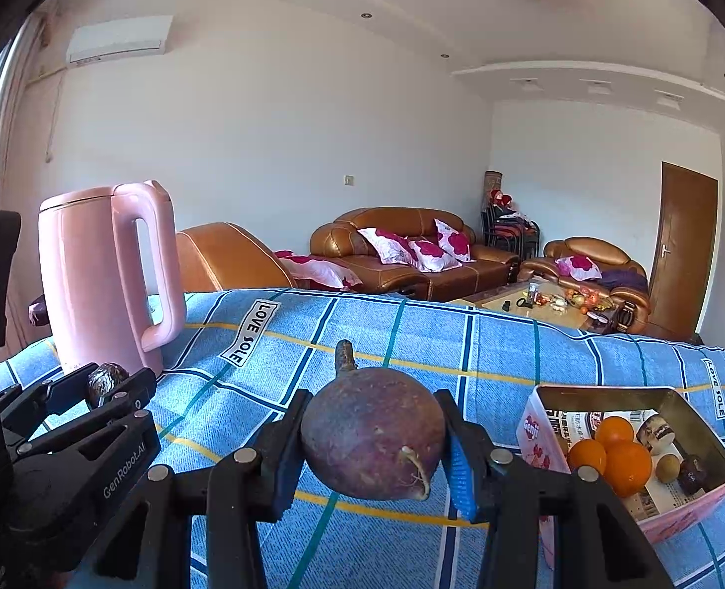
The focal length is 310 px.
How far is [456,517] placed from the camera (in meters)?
0.147

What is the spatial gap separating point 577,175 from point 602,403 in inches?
166.27

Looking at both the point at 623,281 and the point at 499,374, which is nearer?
the point at 499,374

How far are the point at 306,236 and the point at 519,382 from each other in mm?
2396

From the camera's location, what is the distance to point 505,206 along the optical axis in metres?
3.601

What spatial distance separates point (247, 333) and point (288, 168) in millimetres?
2216

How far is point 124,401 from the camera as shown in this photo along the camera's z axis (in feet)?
0.328

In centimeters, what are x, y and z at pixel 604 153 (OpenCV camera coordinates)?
(309.1, -192.1, 269.5)

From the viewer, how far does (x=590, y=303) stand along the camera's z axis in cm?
149.3

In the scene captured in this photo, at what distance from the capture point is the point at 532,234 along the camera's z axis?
3.437 meters

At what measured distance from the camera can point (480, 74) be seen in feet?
9.666

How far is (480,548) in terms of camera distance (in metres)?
0.120

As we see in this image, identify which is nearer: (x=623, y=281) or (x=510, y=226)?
(x=623, y=281)

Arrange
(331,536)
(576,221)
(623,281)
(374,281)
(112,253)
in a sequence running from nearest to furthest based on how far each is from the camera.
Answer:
(331,536)
(112,253)
(374,281)
(623,281)
(576,221)

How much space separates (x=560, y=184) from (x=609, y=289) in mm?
1706

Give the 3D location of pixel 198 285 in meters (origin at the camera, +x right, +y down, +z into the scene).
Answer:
(-0.614, -0.044, 1.029)

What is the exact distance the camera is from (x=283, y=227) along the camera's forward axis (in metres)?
2.344

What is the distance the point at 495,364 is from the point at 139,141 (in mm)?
2259

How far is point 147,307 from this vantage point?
271 mm

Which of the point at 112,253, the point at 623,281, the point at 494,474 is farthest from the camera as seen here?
the point at 623,281

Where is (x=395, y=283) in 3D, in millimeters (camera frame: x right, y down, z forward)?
(208, -70, 1937)

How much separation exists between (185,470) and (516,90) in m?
4.760

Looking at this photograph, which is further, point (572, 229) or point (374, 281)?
point (572, 229)
